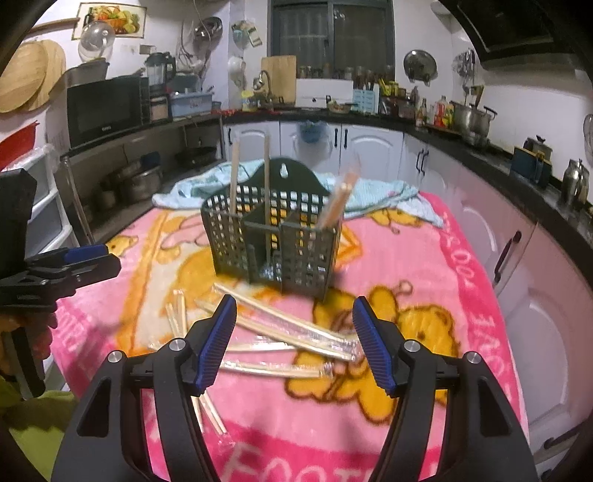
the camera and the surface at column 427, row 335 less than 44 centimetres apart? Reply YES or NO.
YES
